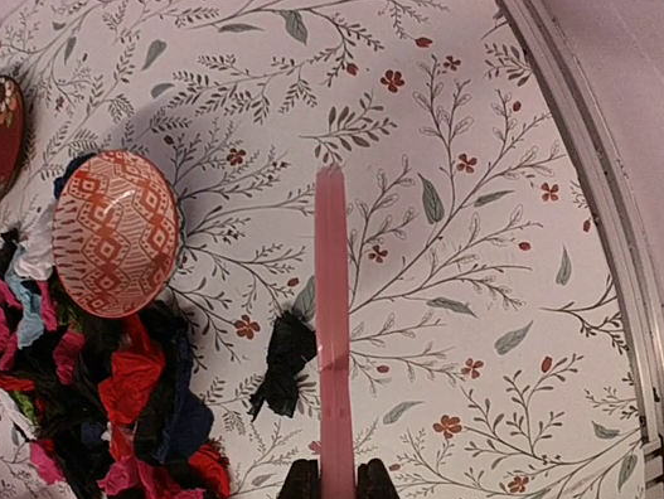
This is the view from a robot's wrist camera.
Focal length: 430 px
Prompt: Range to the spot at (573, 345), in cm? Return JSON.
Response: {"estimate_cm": 26.4}

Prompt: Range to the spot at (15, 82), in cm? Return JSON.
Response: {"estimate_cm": 34.0}

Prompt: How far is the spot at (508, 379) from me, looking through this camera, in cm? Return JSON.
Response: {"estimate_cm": 27.2}

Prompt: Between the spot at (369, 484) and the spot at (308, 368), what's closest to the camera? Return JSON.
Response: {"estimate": "spot at (369, 484)"}

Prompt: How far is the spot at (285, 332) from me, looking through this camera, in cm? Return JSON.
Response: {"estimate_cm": 29.5}

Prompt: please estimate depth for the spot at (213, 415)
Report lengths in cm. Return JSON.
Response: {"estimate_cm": 31.2}

